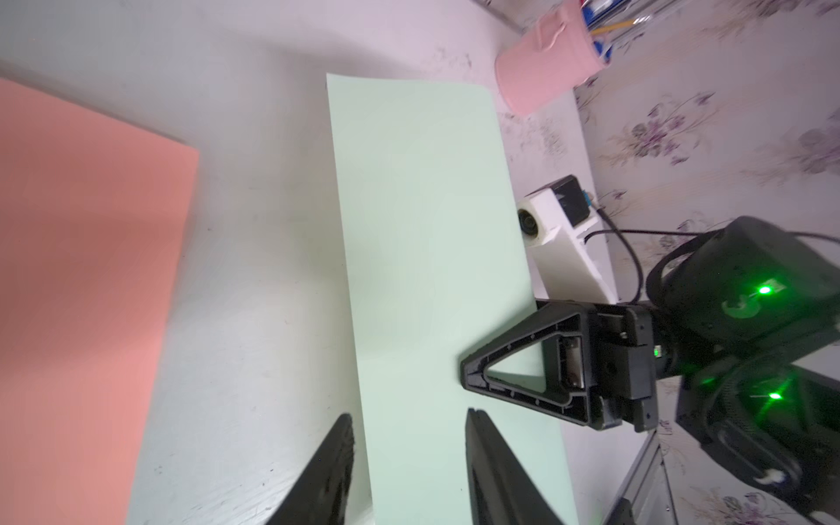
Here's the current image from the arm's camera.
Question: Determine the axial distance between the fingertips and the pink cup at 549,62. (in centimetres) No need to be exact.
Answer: About 37 centimetres.

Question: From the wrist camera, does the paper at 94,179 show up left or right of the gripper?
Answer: Left.

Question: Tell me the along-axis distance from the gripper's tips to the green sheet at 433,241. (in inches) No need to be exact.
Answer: About 4 inches.

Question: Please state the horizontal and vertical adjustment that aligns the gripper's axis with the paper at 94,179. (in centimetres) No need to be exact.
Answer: Left 16 centimetres / up 5 centimetres.

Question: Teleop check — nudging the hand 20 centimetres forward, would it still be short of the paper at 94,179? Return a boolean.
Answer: False

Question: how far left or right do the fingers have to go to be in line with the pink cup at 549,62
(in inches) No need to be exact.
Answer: Right 7 inches.

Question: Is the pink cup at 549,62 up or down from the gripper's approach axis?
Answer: Up.

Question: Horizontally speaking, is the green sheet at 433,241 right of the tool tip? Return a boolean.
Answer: True

